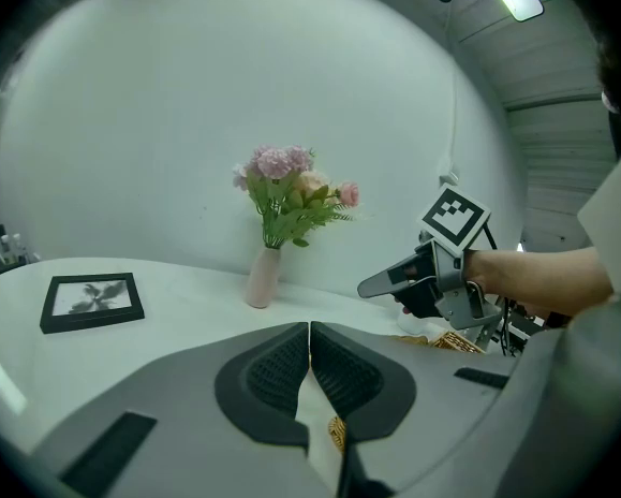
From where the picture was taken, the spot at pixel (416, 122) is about 46.6cm away.
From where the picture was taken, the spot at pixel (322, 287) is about 52.2cm away.
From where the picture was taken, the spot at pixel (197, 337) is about 19.7cm away.
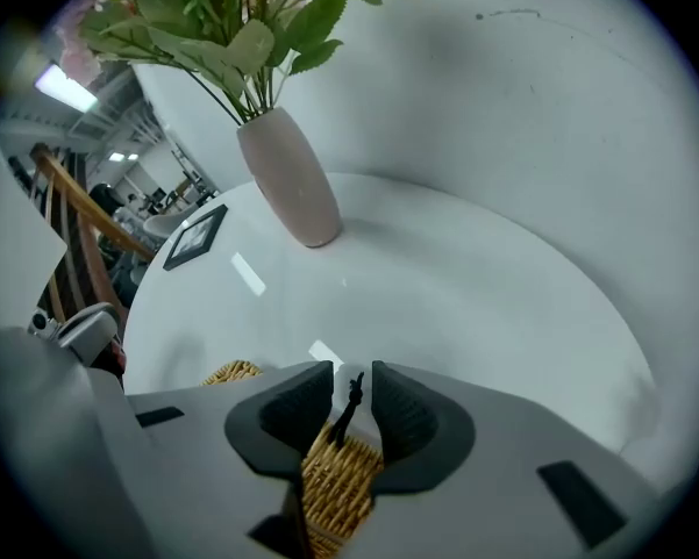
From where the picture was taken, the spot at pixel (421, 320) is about 14.0cm away.
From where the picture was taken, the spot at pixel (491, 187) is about 13.9cm away.
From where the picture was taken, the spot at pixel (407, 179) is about 20.5cm away.
